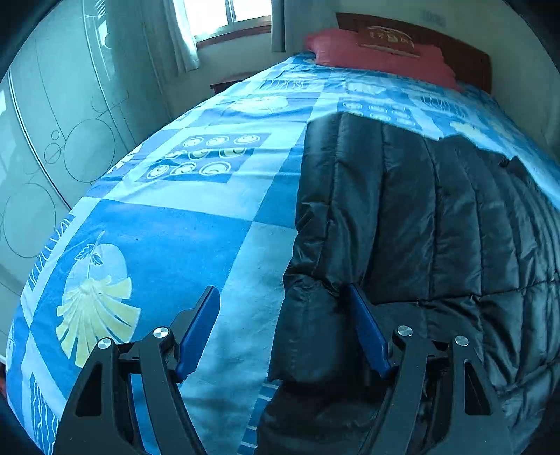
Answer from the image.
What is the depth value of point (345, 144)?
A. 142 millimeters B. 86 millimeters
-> A. 142 millimeters
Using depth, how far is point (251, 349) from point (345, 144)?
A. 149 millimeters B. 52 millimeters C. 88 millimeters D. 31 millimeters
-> A. 149 millimeters
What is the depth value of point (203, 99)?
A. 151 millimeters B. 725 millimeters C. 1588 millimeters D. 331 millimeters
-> C. 1588 millimeters
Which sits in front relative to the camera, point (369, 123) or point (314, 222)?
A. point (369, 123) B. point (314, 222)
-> B. point (314, 222)
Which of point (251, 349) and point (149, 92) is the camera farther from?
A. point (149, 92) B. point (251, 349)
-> A. point (149, 92)
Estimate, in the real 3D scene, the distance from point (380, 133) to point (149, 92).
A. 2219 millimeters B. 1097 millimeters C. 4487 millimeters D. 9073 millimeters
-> A. 2219 millimeters
